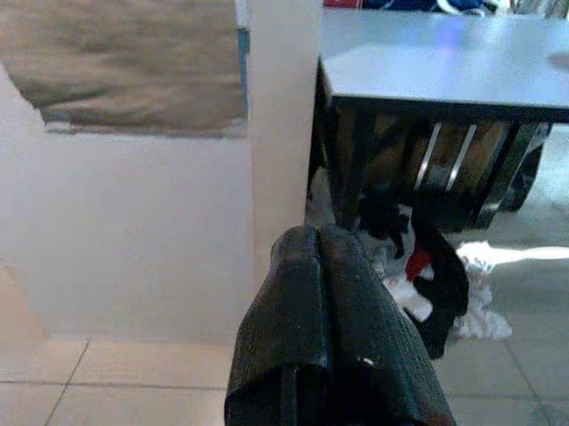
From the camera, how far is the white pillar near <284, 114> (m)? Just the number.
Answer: 0.531
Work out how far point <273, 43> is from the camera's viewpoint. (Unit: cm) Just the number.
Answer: 46.9
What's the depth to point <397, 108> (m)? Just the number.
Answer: 0.422
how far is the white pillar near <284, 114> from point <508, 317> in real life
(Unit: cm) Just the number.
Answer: 90.0
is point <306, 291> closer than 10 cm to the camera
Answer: Yes
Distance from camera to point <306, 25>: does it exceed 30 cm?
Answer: Yes
